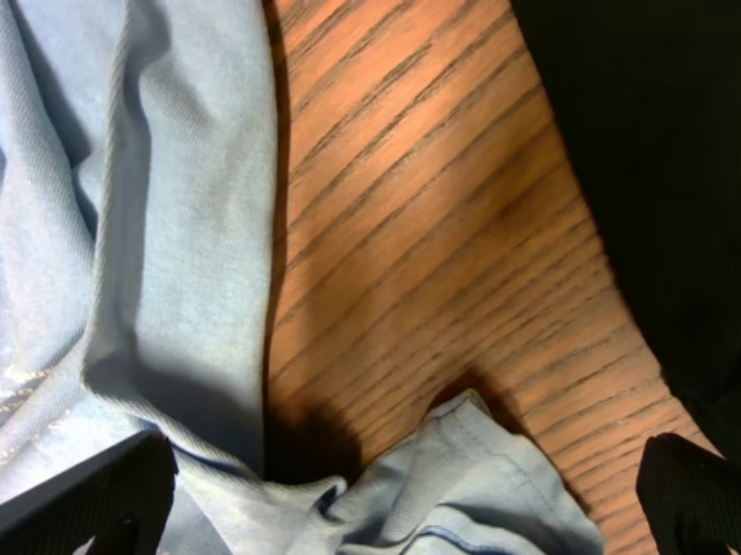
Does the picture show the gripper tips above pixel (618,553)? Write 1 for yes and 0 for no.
1
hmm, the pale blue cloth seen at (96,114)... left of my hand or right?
left
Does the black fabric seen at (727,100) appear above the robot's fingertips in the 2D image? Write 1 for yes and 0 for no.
1
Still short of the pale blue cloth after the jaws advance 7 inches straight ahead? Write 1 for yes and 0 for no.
0
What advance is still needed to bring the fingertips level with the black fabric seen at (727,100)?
2.5 inches
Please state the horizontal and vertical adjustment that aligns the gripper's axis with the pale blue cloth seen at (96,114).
left by 3.7 inches; up by 2.1 inches
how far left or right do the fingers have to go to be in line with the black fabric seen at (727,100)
right by 3.2 inches
